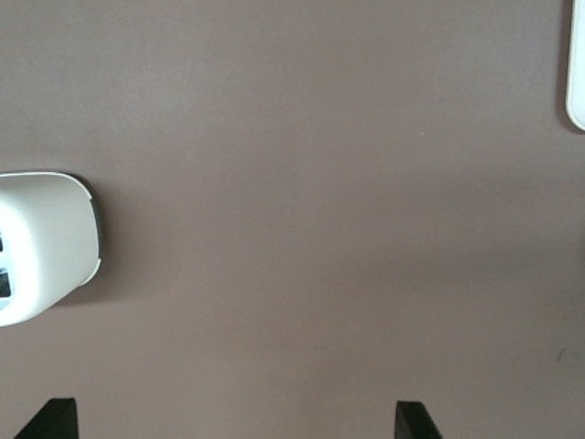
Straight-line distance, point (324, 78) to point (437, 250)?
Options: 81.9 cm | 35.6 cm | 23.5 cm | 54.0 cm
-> 23.5 cm
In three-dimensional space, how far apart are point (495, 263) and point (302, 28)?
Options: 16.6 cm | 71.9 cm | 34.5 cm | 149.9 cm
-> 34.5 cm
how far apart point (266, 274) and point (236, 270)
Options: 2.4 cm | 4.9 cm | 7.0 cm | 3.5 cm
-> 3.5 cm
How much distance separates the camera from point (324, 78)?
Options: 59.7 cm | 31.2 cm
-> 59.7 cm
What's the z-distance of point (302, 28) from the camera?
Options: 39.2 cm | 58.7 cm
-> 58.7 cm
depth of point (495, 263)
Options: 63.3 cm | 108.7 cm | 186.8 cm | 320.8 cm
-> 63.3 cm
